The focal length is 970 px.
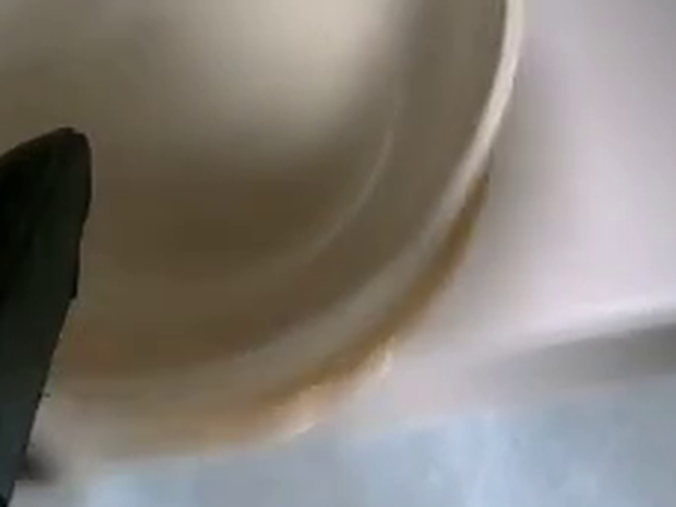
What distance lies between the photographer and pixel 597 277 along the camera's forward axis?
23.3cm

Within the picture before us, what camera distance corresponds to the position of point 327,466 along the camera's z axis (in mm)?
651

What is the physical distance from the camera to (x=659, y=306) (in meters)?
0.231

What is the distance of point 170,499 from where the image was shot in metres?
0.661

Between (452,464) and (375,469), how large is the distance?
5.1 cm

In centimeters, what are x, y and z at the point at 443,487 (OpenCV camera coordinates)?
(6.9, 15.1, 63.7)

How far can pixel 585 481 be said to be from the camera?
2.045 ft

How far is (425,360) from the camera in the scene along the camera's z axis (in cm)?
23.6

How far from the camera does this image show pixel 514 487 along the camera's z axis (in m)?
0.630

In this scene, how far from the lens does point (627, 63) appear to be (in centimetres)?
23.5

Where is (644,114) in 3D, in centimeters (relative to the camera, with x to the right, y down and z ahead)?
(7.6, -3.4, 23.3)

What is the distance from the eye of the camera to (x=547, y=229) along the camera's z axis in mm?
235

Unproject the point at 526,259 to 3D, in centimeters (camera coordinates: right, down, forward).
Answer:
(4.6, 0.1, 23.5)
